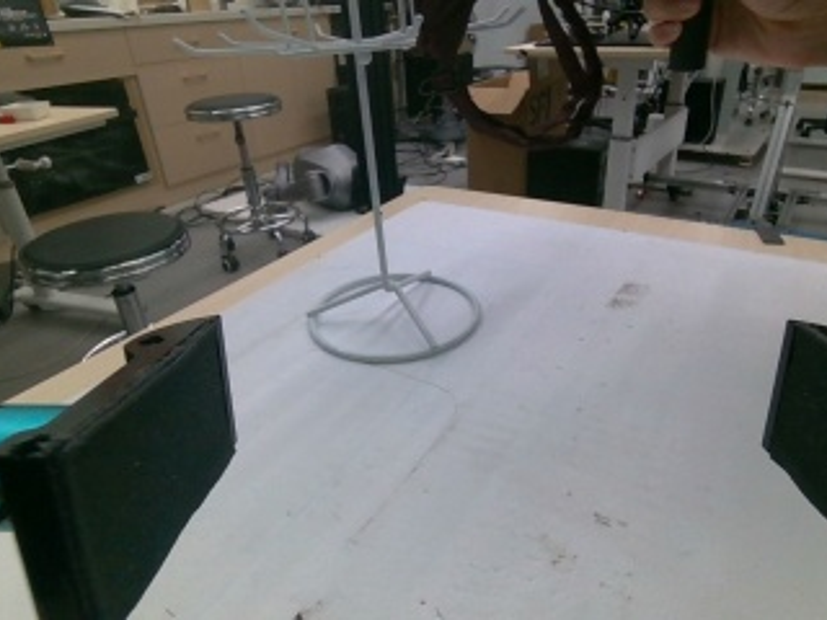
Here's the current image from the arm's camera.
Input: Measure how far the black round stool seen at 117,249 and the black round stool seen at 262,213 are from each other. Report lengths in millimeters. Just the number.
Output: 1171
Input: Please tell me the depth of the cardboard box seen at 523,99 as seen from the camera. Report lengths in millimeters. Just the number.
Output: 2279
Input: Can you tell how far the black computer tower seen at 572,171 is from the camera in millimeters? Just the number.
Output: 2251
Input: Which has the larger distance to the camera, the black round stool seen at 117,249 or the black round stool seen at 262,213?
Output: black round stool seen at 262,213
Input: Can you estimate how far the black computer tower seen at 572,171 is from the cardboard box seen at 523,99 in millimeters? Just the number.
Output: 360
